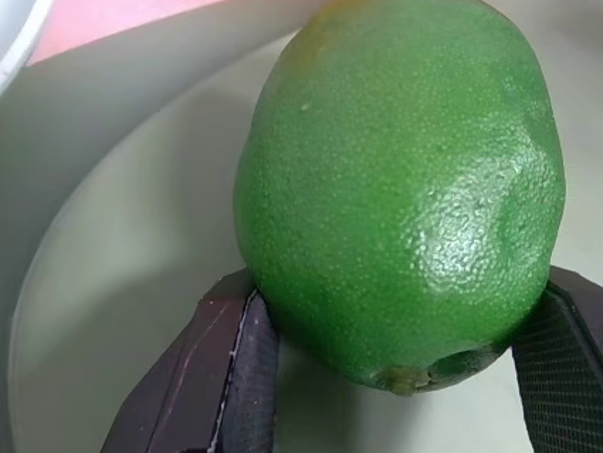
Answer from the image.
[INFO] camera-to-spot at pixel column 43, row 395 distance (cm): 9
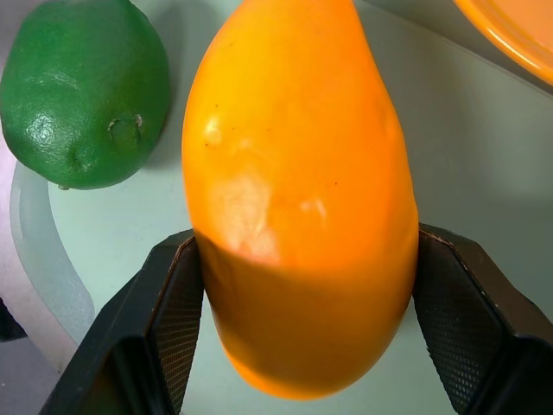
[INFO] camera-to-spot at pixel column 25, row 216 distance (cm): 18
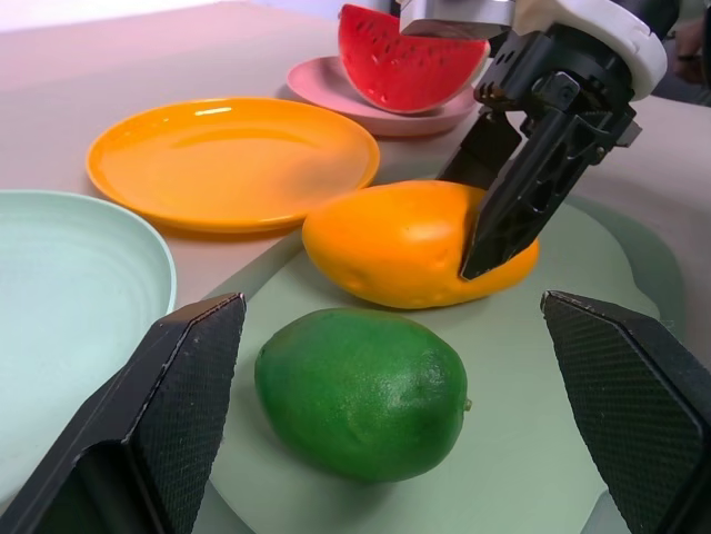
[INFO] camera-to-spot at pixel column 532, row 116 distance (cm): 19
